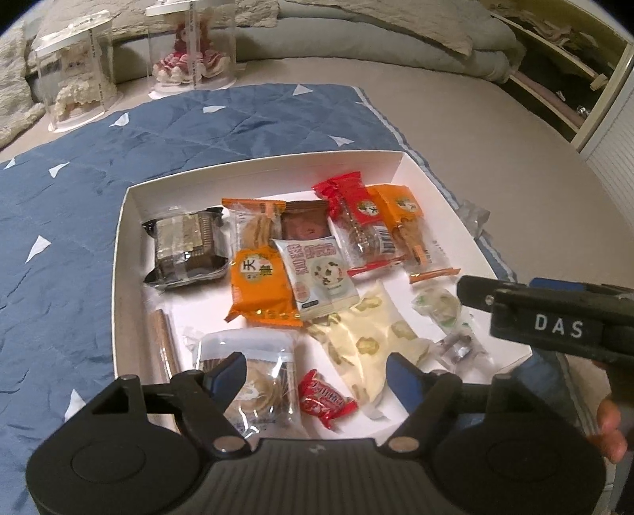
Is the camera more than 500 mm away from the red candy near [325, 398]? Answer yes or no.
no
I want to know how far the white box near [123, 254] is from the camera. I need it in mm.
216 mm
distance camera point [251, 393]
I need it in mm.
186 mm
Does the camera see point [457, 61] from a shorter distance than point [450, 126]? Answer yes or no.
no
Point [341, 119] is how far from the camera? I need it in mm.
434 mm
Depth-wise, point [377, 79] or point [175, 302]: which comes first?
point [175, 302]
